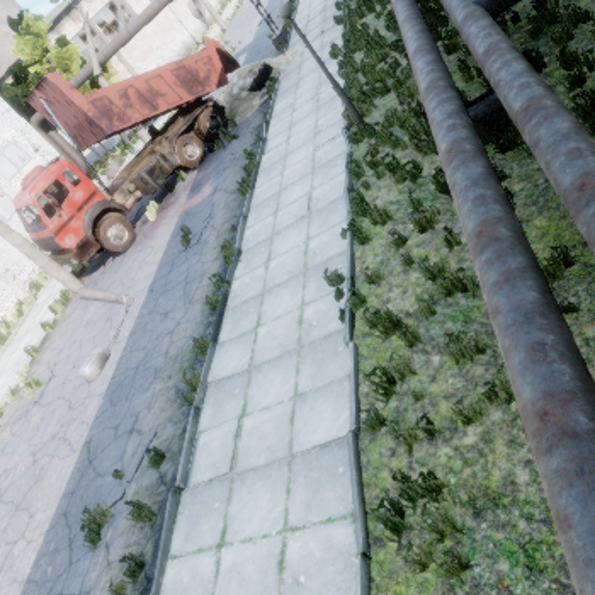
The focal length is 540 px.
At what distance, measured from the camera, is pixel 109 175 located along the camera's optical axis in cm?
3045

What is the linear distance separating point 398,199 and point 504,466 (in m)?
5.62

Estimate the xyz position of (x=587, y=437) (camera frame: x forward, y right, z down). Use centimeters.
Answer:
(411, 197, 95)

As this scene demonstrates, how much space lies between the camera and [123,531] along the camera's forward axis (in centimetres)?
843

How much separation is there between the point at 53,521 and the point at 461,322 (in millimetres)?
8001

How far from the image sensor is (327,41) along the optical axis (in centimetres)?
2110

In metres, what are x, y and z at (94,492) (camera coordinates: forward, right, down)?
(9.59, -3.68, 3.47)

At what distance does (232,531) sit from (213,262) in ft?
24.3

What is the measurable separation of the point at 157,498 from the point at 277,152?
10.6 m

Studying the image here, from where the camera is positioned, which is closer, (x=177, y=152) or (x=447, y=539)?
(x=447, y=539)

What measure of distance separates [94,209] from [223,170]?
4.56 meters

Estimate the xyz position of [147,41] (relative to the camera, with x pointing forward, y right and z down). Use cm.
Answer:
(4605, -1354, -2291)

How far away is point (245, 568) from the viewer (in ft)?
21.8

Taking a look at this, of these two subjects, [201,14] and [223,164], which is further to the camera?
[201,14]

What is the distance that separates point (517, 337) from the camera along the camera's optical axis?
497 cm

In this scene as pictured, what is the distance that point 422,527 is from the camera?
5313mm

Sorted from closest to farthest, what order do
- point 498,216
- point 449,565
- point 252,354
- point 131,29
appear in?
1. point 449,565
2. point 498,216
3. point 252,354
4. point 131,29

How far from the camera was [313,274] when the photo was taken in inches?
400

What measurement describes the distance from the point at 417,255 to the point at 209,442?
4.37 metres

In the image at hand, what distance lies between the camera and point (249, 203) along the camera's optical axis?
14.3 m

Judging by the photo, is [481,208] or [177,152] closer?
[481,208]

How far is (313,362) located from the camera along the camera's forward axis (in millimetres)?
8457

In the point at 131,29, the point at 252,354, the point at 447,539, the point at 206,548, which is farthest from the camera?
the point at 131,29
